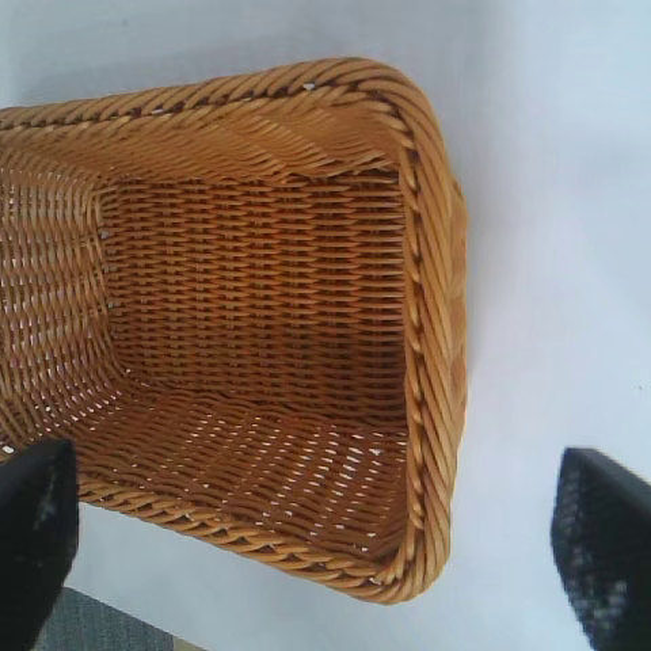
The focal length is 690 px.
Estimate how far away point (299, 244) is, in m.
0.354
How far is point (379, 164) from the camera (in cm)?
31.4
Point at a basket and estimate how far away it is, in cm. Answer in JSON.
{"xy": [208, 277], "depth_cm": 38.7}
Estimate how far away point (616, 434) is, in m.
0.292
